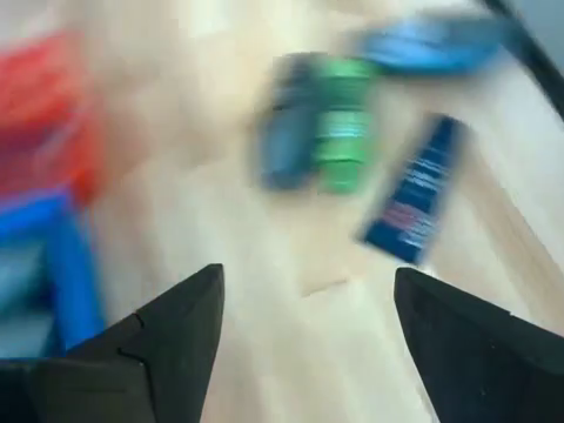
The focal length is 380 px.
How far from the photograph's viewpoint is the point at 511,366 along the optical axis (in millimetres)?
62

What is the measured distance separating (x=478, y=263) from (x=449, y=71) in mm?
157

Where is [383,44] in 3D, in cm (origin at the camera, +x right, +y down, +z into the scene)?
(8.6, -14.2, 32.3)

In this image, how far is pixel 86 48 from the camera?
0.358 m

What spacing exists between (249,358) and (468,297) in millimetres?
224

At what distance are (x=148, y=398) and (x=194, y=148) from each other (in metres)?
0.287

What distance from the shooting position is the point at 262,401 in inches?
10.52

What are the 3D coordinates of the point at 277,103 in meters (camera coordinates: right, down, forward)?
(-0.004, -0.091, 0.323)

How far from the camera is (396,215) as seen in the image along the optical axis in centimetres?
30.2

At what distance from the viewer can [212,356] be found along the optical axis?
0.094 meters

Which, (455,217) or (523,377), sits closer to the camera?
(523,377)

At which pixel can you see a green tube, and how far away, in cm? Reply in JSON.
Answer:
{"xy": [342, 122], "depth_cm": 30.5}

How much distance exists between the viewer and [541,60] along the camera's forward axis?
0.338m

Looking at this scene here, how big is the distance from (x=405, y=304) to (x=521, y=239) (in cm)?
25.9

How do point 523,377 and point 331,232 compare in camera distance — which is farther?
point 331,232

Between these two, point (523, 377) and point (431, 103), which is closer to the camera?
point (523, 377)

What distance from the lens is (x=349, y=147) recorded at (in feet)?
0.983

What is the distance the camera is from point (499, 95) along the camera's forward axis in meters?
0.337
